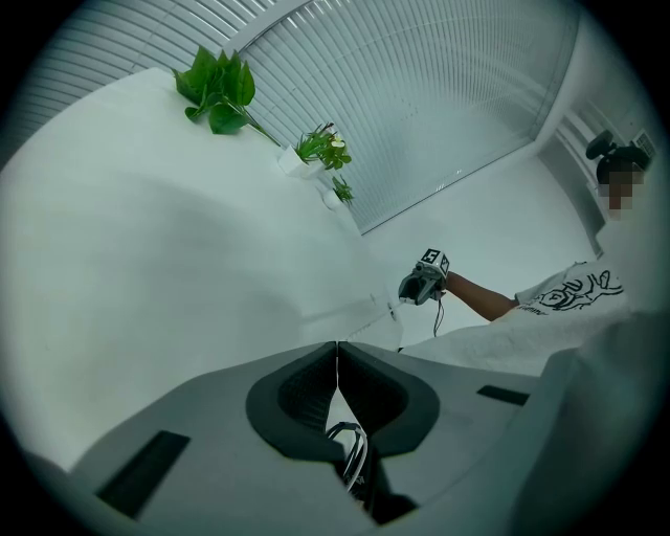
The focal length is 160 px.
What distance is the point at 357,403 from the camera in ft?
0.267

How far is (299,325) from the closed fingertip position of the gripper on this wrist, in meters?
0.071

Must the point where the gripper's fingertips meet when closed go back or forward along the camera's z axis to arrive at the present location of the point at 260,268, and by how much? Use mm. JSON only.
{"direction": "forward", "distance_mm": 44}

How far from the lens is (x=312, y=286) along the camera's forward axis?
0.216 m

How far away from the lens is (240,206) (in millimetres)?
165

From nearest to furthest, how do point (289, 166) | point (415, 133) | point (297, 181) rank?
point (289, 166) < point (297, 181) < point (415, 133)

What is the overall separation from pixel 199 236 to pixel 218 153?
152 millimetres

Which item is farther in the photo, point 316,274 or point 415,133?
point 415,133

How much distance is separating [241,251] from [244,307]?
0.056m

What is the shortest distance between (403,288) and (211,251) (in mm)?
500

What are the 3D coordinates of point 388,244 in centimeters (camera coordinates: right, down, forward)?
(38.2, -16.6, 108.7)

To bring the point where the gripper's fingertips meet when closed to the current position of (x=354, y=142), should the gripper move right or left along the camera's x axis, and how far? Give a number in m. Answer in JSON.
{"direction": "right", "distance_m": 0.058}

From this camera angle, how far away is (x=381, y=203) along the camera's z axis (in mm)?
887

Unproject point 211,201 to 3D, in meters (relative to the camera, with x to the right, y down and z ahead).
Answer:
(-0.127, -0.068, 0.132)

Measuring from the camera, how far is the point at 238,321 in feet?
0.357

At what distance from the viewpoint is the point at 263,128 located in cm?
31.9

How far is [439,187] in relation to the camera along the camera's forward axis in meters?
0.914

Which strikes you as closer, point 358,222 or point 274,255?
point 274,255

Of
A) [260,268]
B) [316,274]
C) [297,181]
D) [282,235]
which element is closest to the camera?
[260,268]

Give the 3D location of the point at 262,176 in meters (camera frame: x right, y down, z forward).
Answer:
(-0.125, -0.157, 0.235)

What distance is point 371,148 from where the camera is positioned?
19.77 inches

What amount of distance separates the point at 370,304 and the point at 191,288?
356 millimetres

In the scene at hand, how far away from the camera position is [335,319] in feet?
0.738

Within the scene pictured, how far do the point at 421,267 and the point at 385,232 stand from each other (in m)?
0.671

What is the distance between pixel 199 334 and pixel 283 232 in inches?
6.53

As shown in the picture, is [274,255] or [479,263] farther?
[479,263]

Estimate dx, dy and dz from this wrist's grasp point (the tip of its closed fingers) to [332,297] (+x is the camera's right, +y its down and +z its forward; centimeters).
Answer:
(-1.3, -0.6, 13.7)
